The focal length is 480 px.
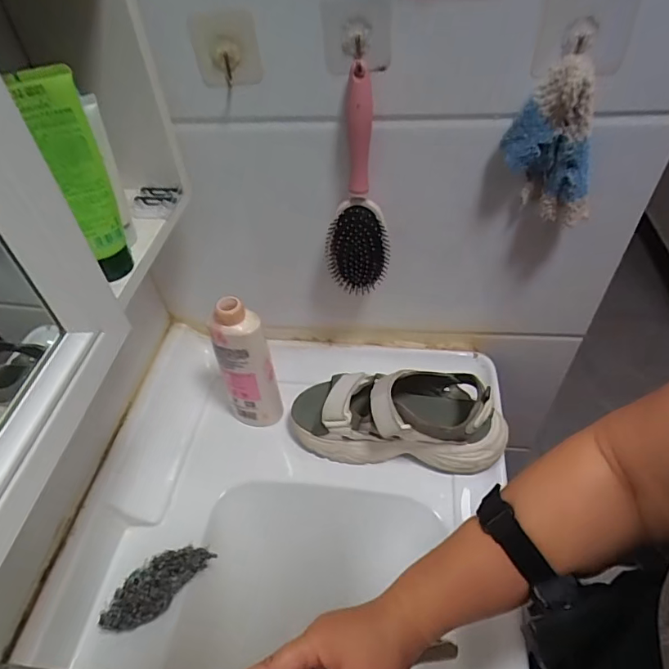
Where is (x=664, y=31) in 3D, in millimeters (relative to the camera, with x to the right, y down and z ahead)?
(271, -249, 399)

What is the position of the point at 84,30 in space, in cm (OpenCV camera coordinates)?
(-19.7, -24.0, 38.0)

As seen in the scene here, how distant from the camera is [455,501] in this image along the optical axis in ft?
1.882

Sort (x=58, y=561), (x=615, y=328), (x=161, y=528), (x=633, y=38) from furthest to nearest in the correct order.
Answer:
1. (x=615, y=328)
2. (x=161, y=528)
3. (x=58, y=561)
4. (x=633, y=38)

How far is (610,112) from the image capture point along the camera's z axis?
1.457 feet

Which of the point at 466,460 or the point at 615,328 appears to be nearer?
the point at 466,460

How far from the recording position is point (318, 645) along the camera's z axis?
0.345 metres

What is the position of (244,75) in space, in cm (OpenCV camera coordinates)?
(-8.2, -23.4, 43.6)

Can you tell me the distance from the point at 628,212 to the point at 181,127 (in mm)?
481

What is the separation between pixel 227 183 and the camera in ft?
1.823

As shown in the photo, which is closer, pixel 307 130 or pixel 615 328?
pixel 307 130

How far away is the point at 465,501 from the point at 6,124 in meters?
0.551

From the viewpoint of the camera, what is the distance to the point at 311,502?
58.7 cm

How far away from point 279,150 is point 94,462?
15.92 inches

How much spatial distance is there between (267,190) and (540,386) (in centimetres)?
57.8

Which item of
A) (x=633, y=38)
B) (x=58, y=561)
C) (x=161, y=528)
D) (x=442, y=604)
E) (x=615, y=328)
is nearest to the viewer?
(x=442, y=604)

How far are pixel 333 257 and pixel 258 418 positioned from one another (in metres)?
0.235

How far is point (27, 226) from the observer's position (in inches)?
10.10

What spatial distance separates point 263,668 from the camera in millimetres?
340

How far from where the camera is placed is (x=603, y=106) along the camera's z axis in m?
0.440

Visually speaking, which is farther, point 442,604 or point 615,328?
point 615,328

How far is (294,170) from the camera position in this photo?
0.528 meters

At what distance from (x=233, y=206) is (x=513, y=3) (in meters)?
0.349
